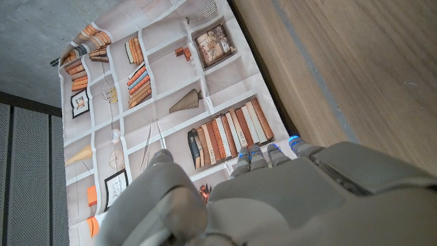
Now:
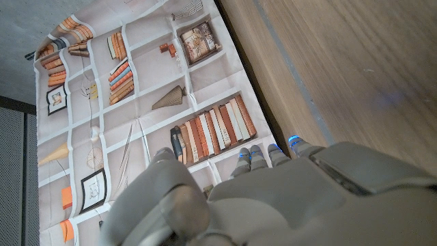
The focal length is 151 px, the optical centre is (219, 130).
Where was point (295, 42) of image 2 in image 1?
[322, 50]
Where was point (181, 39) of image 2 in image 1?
[196, 42]
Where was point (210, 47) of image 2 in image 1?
[225, 50]
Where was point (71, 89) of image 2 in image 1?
[93, 94]
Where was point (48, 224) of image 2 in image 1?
[76, 220]
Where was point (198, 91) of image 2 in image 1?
[214, 95]
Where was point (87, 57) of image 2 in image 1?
[106, 62]
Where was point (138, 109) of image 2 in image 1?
[156, 112]
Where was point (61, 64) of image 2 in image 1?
[83, 70]
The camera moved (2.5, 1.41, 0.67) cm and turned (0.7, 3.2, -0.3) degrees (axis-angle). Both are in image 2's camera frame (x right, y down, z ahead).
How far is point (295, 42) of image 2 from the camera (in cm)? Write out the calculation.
In image 1: (322, 50)
Lens distortion: small, but non-square pixels can throw off triangulation
Depth by eye ~ 21.1 cm
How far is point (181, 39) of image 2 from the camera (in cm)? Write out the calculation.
In image 1: (196, 42)
Lens distortion: small, but non-square pixels can throw off triangulation
Depth by eye ~ 58.3 cm
